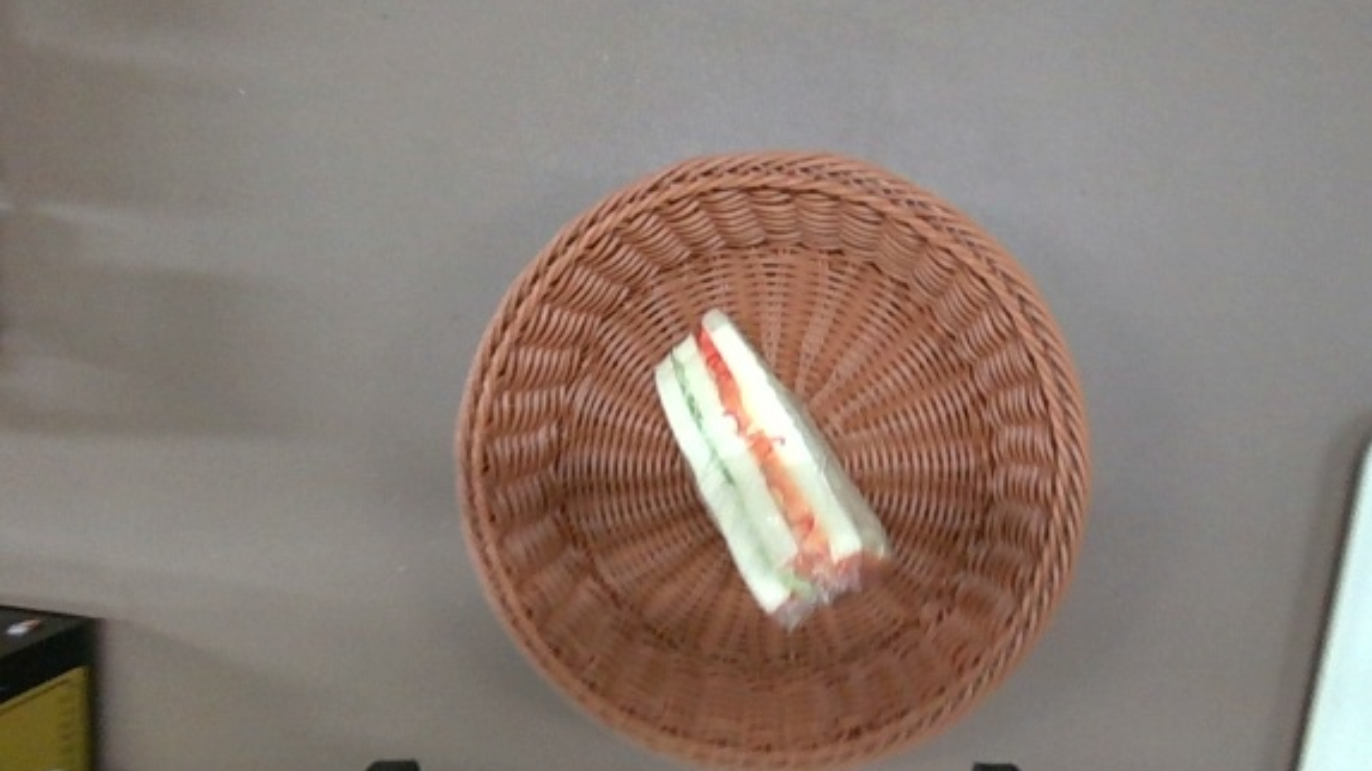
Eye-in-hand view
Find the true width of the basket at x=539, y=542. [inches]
11 inches
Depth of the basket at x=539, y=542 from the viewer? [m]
0.47 metres
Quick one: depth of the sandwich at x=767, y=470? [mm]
382 millimetres
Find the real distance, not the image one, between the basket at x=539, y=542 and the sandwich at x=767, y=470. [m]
0.15 metres
